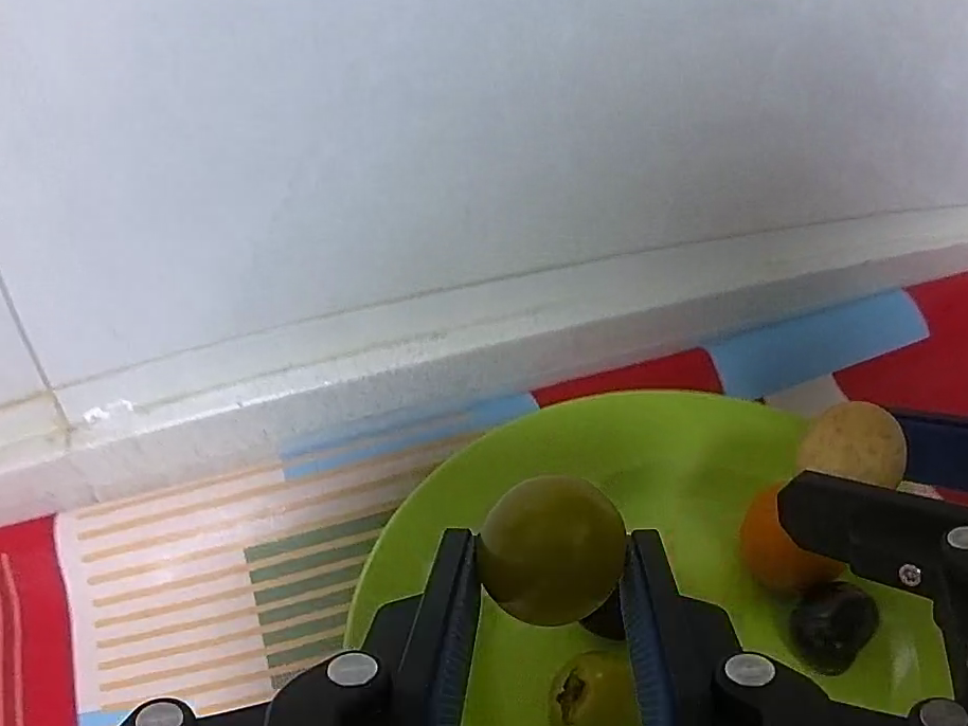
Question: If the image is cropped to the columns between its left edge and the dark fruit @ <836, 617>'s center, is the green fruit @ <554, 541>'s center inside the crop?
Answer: Yes

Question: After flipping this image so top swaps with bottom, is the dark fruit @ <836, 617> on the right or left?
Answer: Right

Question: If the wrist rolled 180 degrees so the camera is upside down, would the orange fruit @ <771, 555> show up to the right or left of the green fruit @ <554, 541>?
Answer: Left

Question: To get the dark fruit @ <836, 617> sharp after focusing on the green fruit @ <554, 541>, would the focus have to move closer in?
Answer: No

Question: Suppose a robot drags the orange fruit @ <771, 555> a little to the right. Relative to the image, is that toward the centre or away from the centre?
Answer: Away from the centre

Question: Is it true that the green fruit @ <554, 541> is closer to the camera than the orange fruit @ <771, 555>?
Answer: Yes

